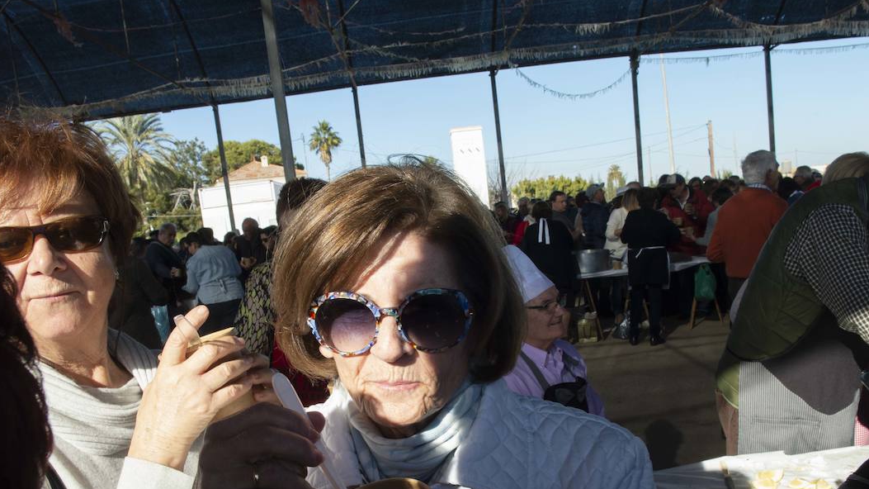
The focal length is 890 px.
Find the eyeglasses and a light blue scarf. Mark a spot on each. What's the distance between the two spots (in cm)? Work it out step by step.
Eyeglasses: at (411, 318), depth ≈ 82.3 cm
Light blue scarf: at (417, 445), depth ≈ 84.2 cm
Difference in the image plane ≈ 11.9 cm
Depth difference = 84.2 − 82.3 = 1.9 cm
Straight-line distance = √(difference in the image plane² + depth difference²) = √(11.9² + 1.9²) = 12.1 cm
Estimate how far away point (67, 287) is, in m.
0.889
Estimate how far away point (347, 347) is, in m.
0.837
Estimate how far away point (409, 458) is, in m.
0.844
